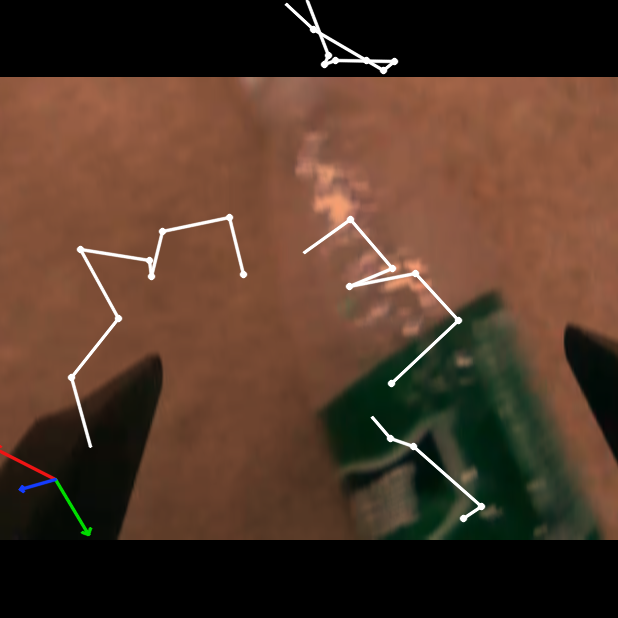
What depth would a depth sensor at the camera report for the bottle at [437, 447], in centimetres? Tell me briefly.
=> The camera is 11.8cm from the bottle at [437, 447].
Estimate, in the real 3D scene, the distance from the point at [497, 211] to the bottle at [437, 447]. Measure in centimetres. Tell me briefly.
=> Best guess: 10.2cm.
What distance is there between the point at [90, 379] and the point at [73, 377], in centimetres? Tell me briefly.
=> About 0.5cm apart.
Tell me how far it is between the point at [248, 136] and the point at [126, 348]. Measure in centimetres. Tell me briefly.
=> My estimate is 6.9cm.
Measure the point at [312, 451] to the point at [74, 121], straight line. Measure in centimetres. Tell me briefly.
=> Close to 11.5cm.
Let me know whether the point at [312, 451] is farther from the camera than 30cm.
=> No
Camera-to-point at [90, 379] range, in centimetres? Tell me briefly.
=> 15.8cm from the camera.
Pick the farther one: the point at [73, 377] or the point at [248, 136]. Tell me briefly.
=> I think the point at [248, 136].
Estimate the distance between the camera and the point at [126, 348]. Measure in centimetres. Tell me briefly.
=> Its depth is about 16.1cm.
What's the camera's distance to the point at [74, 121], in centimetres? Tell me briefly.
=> Estimated at 17.1cm.
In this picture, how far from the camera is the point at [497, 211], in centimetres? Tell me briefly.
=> It's roughly 19.4cm from the lens.
